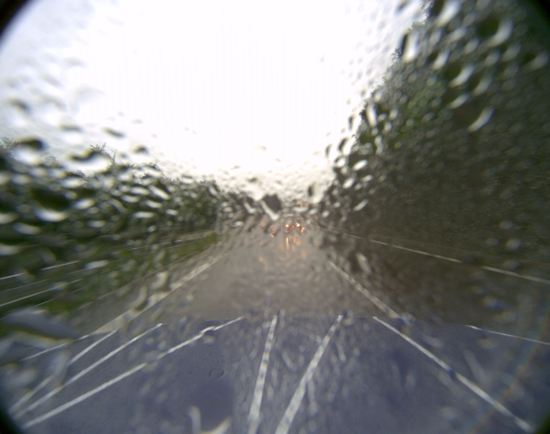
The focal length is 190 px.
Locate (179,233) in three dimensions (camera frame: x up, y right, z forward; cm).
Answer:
(-162, -1072, 2142)

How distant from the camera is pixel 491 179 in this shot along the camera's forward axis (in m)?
7.11

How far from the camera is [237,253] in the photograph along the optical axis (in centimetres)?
935

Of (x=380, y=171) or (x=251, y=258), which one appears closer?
(x=251, y=258)

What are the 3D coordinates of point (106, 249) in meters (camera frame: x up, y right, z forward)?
(-1.95, -10.92, 12.46)

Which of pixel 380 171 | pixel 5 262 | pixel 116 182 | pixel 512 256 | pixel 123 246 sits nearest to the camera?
pixel 512 256

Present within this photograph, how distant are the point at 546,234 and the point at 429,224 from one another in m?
4.14

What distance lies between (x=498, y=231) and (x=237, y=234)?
1783 cm

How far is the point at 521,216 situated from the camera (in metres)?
5.91

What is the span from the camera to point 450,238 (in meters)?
8.13

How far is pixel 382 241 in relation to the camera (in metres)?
12.1

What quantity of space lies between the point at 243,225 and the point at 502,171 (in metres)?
33.1

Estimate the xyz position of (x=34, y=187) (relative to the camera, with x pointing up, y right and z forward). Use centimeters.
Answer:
(202, -1529, 1221)

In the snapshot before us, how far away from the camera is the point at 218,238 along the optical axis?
14.8m

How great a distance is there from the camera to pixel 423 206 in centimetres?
1017

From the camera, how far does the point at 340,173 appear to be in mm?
40744

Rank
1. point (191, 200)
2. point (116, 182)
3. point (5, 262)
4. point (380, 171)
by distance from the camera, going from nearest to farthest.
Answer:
point (5, 262), point (380, 171), point (116, 182), point (191, 200)

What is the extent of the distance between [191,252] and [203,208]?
33607 mm

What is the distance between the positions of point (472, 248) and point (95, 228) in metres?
25.4

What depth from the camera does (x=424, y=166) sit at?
10.9 m

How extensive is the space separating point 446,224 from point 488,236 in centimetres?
196

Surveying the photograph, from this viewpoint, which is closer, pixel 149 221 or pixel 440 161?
pixel 440 161

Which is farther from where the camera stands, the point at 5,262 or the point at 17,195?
the point at 17,195
